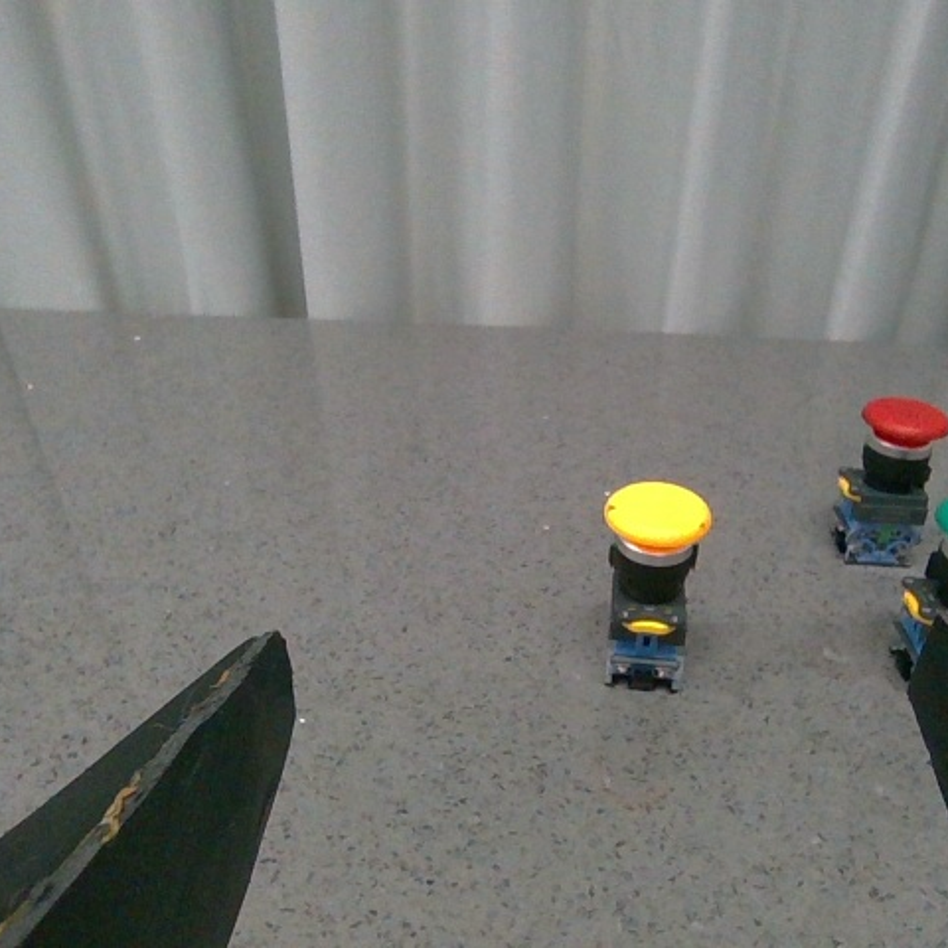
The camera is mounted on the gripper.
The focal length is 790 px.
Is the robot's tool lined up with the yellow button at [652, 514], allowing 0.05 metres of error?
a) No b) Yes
a) No
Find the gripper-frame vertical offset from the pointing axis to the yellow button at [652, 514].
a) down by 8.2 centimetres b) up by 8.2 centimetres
a) down by 8.2 centimetres
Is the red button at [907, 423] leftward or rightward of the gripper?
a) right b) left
a) right
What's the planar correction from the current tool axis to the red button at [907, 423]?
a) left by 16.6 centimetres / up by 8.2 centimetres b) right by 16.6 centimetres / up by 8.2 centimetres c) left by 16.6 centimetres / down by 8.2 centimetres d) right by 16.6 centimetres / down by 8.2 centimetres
d) right by 16.6 centimetres / down by 8.2 centimetres
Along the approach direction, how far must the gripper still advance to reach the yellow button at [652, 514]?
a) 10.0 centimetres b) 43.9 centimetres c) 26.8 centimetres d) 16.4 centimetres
d) 16.4 centimetres
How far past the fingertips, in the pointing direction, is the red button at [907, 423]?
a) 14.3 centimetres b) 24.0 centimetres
b) 24.0 centimetres
